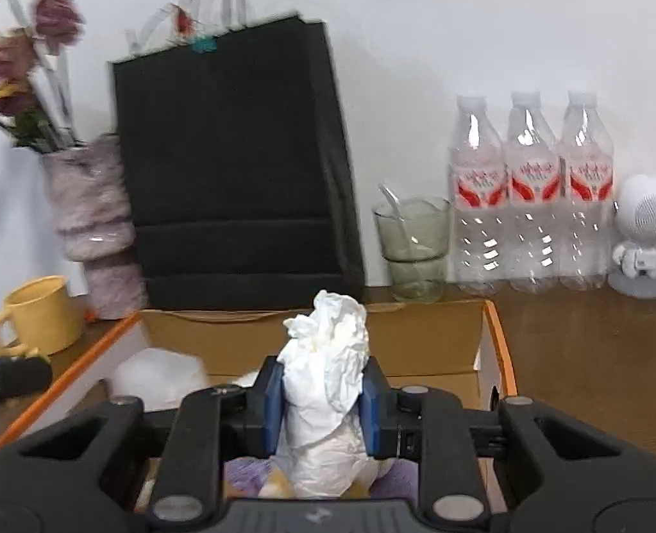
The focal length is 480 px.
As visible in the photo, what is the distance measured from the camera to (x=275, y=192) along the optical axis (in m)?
0.48

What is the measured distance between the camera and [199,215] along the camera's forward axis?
514 mm

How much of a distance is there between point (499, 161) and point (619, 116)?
17.2cm

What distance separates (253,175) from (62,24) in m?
0.27

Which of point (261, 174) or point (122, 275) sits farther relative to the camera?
point (122, 275)

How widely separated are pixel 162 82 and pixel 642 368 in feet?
1.84

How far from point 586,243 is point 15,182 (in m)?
0.89

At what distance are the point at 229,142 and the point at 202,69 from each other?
0.280 feet

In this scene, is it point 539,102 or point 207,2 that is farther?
point 207,2

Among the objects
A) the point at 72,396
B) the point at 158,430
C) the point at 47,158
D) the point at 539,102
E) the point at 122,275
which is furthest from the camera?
the point at 122,275

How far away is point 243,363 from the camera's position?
437 mm

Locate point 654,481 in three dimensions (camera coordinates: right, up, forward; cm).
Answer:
(4.9, -3.2, 5.4)

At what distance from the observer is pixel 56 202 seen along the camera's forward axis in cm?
54.2

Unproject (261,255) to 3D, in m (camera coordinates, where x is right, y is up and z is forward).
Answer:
(-0.072, 0.012, 0.511)

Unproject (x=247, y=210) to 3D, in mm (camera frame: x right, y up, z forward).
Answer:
(-84, 59, 495)

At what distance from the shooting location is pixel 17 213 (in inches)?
29.00

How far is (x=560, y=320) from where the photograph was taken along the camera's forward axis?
1.496 feet

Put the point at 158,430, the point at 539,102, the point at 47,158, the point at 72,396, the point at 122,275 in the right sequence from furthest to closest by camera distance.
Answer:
the point at 122,275, the point at 47,158, the point at 539,102, the point at 72,396, the point at 158,430

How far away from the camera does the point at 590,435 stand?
0.07 meters

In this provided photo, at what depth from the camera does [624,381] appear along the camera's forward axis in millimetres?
345

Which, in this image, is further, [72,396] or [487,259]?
[487,259]

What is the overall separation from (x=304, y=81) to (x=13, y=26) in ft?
1.88

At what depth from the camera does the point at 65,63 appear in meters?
0.60
